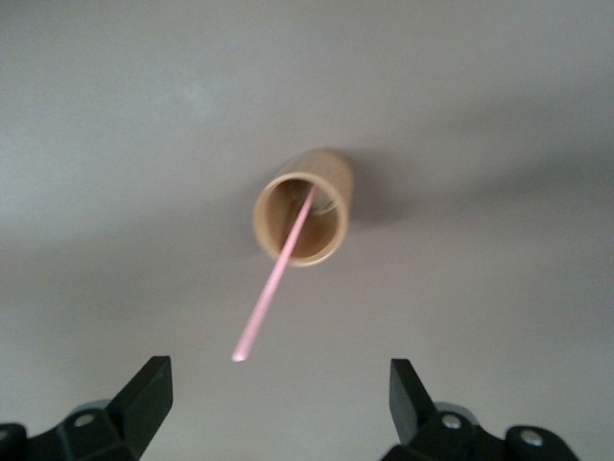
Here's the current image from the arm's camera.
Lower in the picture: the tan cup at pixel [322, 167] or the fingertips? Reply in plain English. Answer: In the picture, the fingertips appear lower than the tan cup at pixel [322, 167].
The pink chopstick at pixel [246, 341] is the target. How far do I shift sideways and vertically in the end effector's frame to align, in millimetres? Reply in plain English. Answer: The alignment correction needed for the pink chopstick at pixel [246, 341] in the gripper frame is 36 mm left and 37 mm down.
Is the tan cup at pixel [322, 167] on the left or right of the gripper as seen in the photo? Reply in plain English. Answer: To line up with the tan cup at pixel [322, 167], the gripper must shift right.
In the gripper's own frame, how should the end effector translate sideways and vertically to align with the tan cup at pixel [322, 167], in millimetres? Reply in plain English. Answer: To center the tan cup at pixel [322, 167] on the tool axis, the gripper moves 24 mm right and 97 mm up.
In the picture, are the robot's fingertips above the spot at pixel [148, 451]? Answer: Yes.
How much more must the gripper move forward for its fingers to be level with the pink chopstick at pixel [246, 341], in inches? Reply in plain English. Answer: Along the gripper's pointing direction, the pink chopstick at pixel [246, 341] lies ahead of the fingertips by 4.6 in.
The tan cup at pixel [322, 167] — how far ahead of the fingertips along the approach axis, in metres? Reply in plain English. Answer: The forward offset of the tan cup at pixel [322, 167] from the gripper's fingertips along the gripper's pointing direction is 0.175 m.
